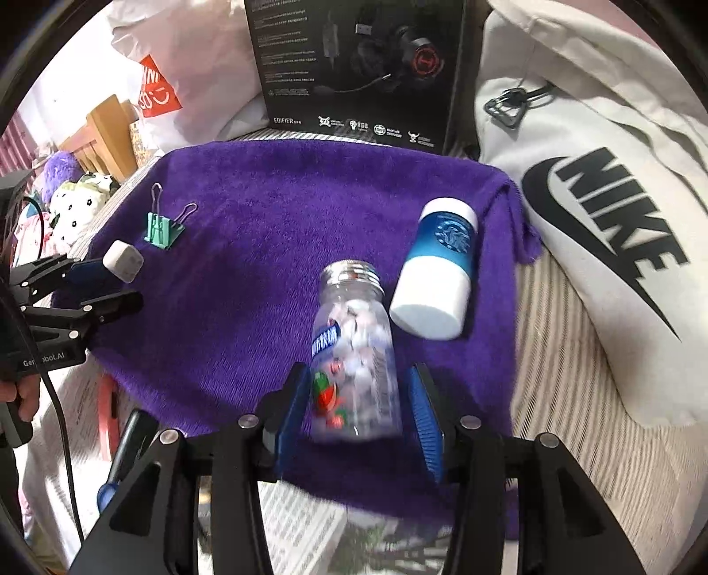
- what's the real distance the spot at pixel x=330, y=474 to the spot at pixel x=530, y=424
I need it in centimeters.
= 10.8
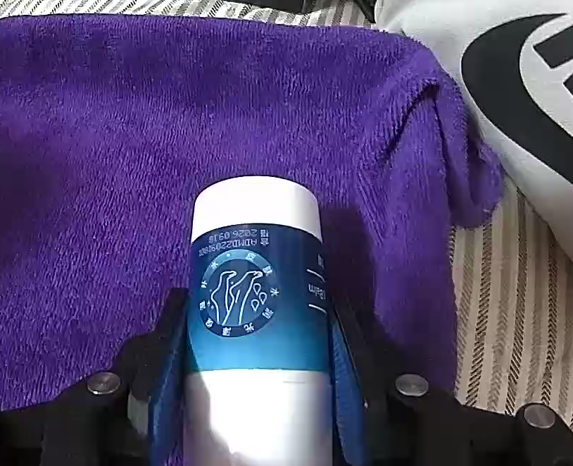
- what's the real distance the spot at pixel x=476, y=283 to the spot at pixel x=14, y=406
I need it in centimeters.
= 15.9
